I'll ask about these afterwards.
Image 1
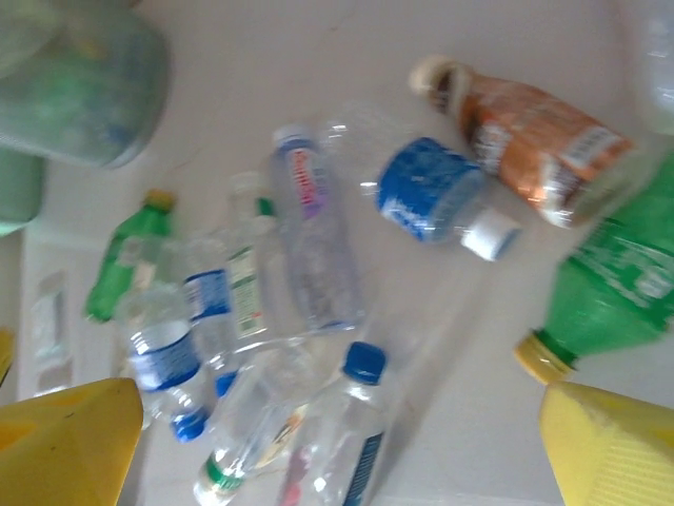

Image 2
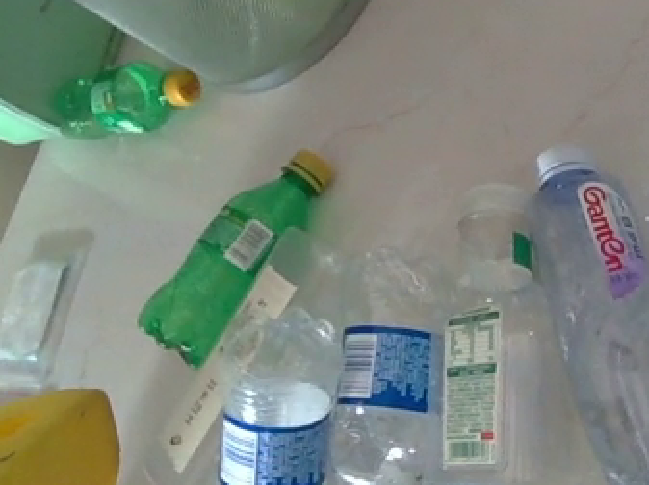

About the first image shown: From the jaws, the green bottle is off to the left as seen in the photo.
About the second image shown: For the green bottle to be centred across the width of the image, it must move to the right.
